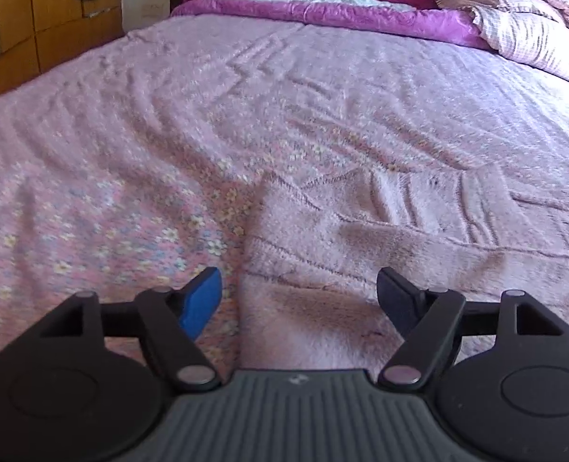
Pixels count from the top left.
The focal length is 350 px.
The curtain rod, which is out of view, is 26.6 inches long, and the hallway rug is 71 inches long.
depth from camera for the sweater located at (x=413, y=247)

7.8 in

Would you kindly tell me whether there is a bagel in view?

No, there isn't.

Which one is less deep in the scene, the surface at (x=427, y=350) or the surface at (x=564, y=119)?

the surface at (x=427, y=350)

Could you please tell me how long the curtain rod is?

The curtain rod is 26.6 inches long.

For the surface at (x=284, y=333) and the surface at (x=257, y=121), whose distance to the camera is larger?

the surface at (x=257, y=121)

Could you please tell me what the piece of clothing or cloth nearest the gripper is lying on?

A patterned bedspread

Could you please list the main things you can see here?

Black gripper, pinkish folded cloth, floral bedspread, purple fabric, wooden furniture

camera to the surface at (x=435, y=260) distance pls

7.4 in

